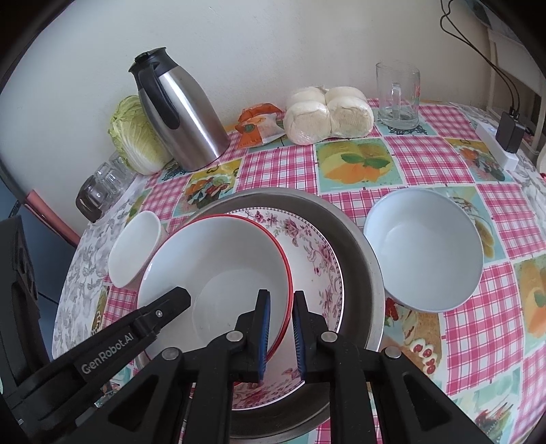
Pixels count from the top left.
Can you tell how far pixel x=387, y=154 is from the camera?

264 millimetres

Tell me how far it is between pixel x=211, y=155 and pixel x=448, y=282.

434 millimetres

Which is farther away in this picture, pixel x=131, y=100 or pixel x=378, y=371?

pixel x=131, y=100

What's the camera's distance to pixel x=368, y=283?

132 millimetres

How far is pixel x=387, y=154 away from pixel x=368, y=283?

230 millimetres

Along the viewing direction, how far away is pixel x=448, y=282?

134 millimetres

